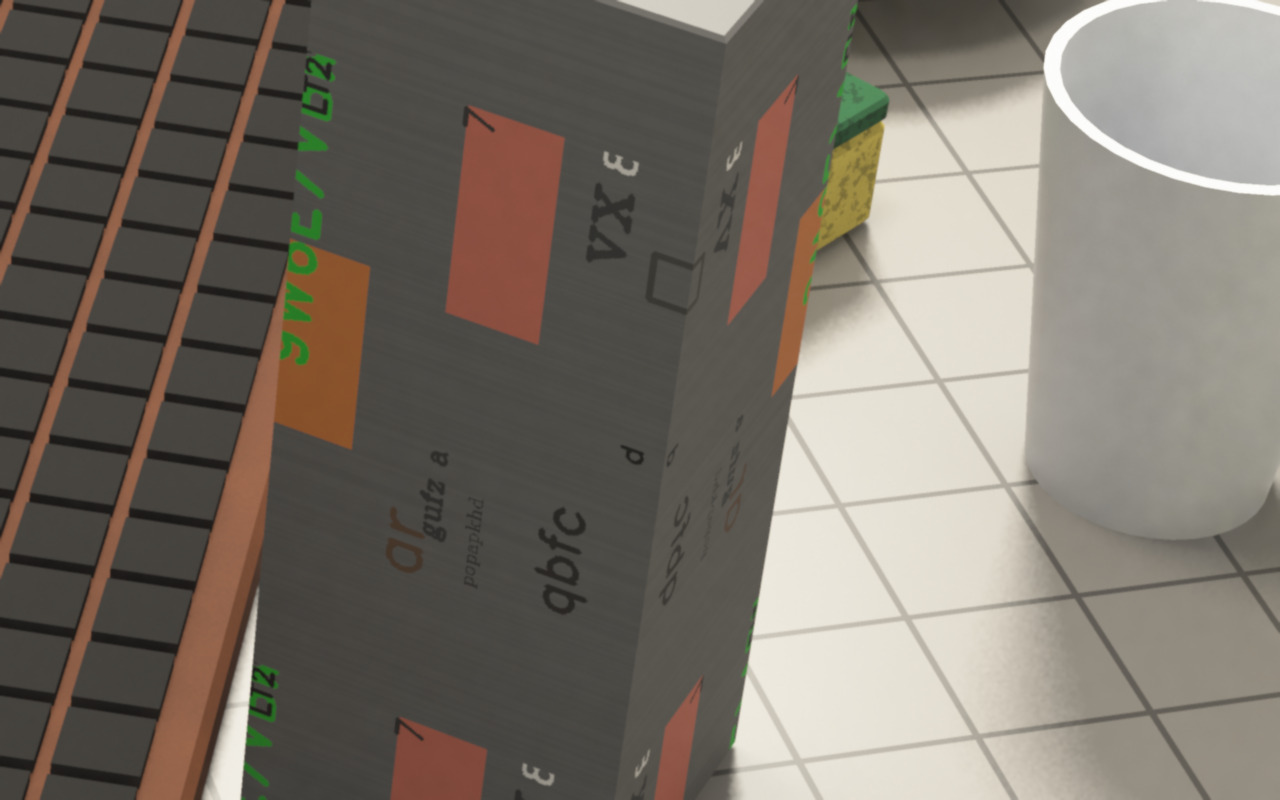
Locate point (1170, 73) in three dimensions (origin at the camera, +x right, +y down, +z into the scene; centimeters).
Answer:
(10.7, -6.6, 98.5)

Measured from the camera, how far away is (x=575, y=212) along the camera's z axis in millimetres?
784

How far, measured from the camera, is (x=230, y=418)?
0.952 m

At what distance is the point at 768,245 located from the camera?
0.819m

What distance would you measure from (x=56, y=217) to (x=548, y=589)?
214 millimetres

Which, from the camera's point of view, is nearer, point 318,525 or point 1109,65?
point 318,525

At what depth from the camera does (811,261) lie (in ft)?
2.789

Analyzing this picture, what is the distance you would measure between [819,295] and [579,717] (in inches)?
8.68

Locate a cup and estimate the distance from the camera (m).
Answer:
(1158, 267), 0.938 m

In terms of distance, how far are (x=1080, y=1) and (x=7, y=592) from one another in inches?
14.08

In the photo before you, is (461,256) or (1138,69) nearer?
(461,256)

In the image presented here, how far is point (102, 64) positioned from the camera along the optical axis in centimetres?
104.9

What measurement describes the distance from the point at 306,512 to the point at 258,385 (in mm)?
130

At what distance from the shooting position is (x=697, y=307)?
79.0 centimetres

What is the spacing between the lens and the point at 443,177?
31.15 inches

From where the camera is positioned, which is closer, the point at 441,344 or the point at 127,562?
the point at 441,344

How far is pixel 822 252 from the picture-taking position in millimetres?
1053

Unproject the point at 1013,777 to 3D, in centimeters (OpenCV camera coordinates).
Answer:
(7.0, 7.1, 91.8)
